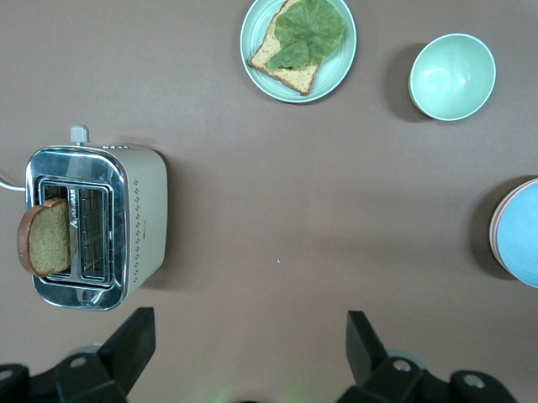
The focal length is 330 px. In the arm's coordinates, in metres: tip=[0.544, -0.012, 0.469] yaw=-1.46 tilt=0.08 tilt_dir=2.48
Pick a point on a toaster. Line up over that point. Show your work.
Toaster: pixel (97, 224)
Where the gripper would land: (280, 202)
Gap right in the picture ≈ -0.274 m
Gap up in the picture ≈ -0.012 m
Picture right, in the arm's axes = (cos(yaw), sin(yaw)) = (cos(-1.46), sin(-1.46)) = (0.111, -0.994)
Picture up, in the arm's axes = (-sin(yaw), cos(yaw)) = (0.994, 0.111)
Move = gap right * picture right + gap up * picture up = -0.274 * (0.111, -0.994) + (-0.012) * (0.994, 0.111) = (-0.042, 0.271) m
Target = tip + move = (0.544, -0.012) + (-0.042, 0.271) = (0.502, 0.259) m
Distance to move = sqrt((-0.042)^2 + 0.271^2) = 0.274 m
Lined up before the move (within 0.02 m)? 0.274 >= 0.02, so no
